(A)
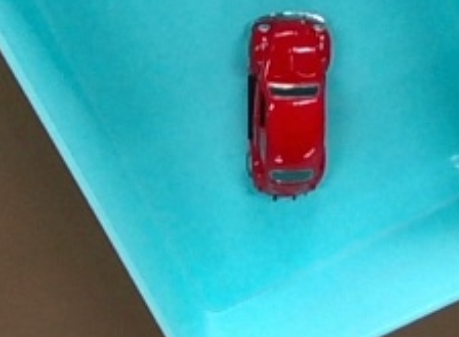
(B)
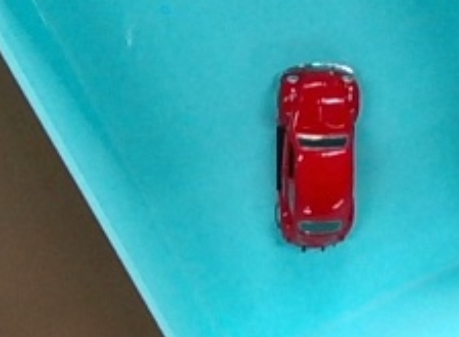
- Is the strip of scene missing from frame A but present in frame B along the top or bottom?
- Top.
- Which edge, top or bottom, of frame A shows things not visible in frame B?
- Bottom.
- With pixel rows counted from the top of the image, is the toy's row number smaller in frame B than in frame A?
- No.
